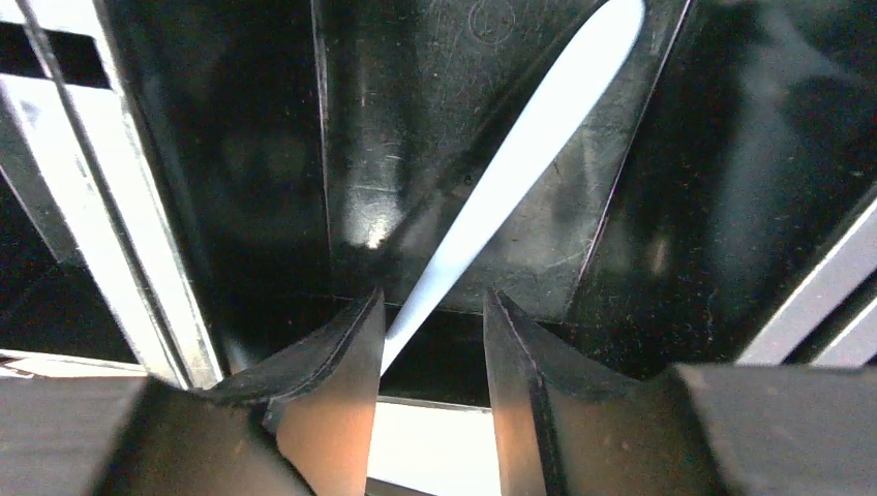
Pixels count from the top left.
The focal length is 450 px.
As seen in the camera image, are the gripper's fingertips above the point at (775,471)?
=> Yes
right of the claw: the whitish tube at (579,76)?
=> Yes
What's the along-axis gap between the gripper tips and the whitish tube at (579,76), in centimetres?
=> 2.0
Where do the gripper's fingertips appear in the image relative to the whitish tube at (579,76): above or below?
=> Below
